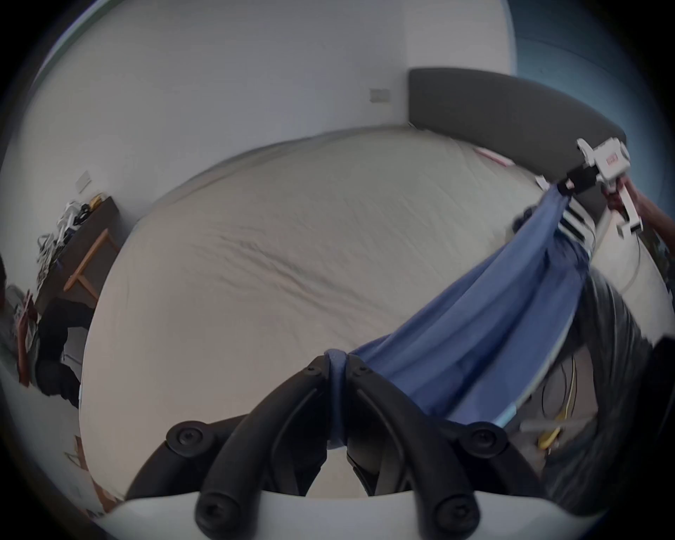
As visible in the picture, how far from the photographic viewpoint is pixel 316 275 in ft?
1.039

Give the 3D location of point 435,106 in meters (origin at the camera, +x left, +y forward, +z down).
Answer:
(-0.653, 0.928, -1.099)

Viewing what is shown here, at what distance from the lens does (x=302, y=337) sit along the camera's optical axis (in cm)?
25.0

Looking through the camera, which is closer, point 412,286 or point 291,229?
point 412,286

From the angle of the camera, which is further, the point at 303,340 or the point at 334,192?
the point at 334,192

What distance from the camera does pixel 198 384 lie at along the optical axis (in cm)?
20.9

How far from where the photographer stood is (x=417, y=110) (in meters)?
1.084

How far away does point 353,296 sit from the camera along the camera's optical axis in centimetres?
28.3

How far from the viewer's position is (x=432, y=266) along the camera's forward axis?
0.303 meters

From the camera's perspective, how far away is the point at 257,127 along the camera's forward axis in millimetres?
951

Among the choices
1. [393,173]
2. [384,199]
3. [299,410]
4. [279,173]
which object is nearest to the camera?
[299,410]

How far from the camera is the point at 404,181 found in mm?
506

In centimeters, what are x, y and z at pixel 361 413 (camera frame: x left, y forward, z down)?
(-1.0, 7.0, 6.0)

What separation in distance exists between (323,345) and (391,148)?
2.726 ft

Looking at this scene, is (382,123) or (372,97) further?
(382,123)

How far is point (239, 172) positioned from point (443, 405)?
1.016 meters

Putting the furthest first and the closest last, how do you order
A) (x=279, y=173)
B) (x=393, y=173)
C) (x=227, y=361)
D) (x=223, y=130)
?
1. (x=223, y=130)
2. (x=279, y=173)
3. (x=393, y=173)
4. (x=227, y=361)

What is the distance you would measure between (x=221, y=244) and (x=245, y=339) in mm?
262

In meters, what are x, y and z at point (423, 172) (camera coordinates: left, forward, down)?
(-0.267, 0.543, -0.308)

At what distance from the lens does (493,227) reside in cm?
35.0

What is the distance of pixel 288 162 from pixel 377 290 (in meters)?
0.704

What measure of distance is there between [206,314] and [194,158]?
1.174 m

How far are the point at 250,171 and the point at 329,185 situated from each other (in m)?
0.456
